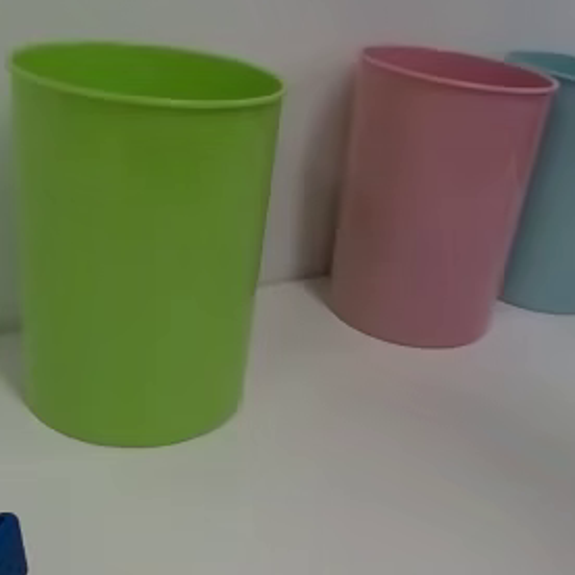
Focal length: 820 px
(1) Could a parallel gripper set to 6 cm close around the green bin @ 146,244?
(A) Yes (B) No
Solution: B
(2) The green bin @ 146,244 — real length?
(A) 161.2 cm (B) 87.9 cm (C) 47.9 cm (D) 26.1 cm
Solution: D
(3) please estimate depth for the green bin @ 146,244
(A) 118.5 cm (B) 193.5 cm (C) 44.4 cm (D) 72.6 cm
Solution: C
